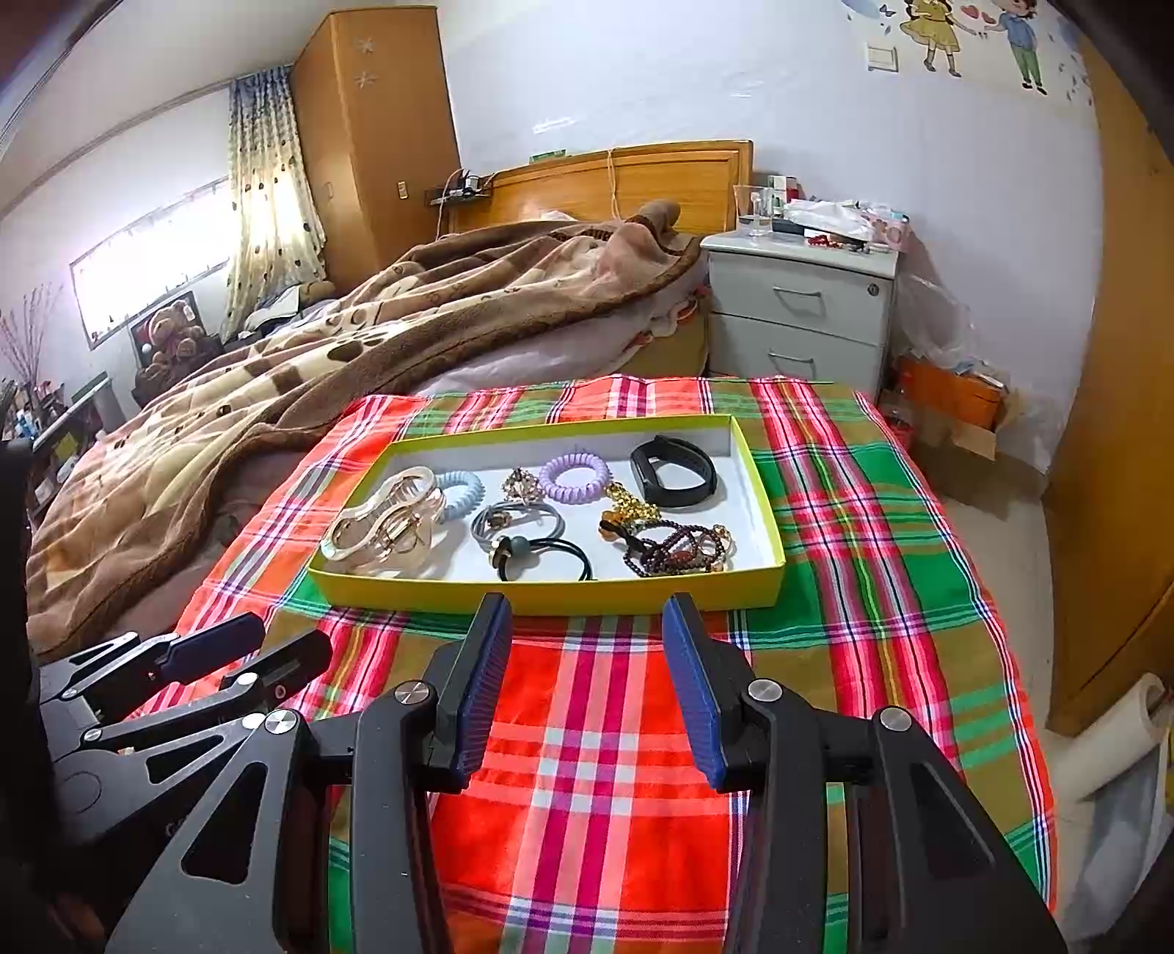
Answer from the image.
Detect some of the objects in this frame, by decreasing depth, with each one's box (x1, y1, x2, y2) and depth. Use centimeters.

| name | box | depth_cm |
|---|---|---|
| gray nightstand | [701, 233, 898, 398] | 78.0 |
| black fitness band | [630, 434, 718, 509] | 32.2 |
| blue spiral hair tie | [437, 470, 485, 523] | 32.1 |
| purple spiral hair tie | [539, 451, 611, 504] | 30.7 |
| gold bracelet | [602, 481, 660, 525] | 29.2 |
| black fitness band | [490, 535, 592, 582] | 26.3 |
| dark beaded bracelet | [599, 518, 732, 578] | 26.1 |
| yellow cardboard tray | [307, 415, 785, 616] | 21.1 |

